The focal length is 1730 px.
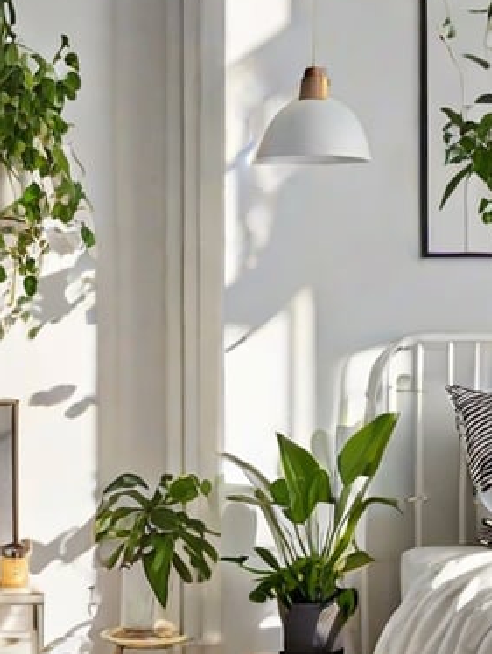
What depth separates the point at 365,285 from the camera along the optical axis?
4.73 meters

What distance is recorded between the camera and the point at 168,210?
15.4ft

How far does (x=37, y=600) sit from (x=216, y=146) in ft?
4.17

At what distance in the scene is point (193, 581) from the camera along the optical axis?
4.48 metres

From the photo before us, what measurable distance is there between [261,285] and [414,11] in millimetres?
861

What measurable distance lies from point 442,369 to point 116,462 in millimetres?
917

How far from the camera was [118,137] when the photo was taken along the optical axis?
15.4ft

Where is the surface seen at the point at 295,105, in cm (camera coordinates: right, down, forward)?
(12, -53, 416)

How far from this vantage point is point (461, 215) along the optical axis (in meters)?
4.74

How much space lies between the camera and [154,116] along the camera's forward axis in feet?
15.5

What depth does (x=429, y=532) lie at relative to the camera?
4.64 m

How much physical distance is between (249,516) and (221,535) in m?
0.09

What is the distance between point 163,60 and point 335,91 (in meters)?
0.47

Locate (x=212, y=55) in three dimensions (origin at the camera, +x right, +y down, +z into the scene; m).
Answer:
(-0.09, -0.71, 4.55)

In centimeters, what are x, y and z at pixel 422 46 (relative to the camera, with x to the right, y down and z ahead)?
(48, -76, 474)

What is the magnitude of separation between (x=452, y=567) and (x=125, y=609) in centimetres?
105

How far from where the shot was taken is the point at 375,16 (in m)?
4.73

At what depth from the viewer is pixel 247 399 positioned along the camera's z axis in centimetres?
456
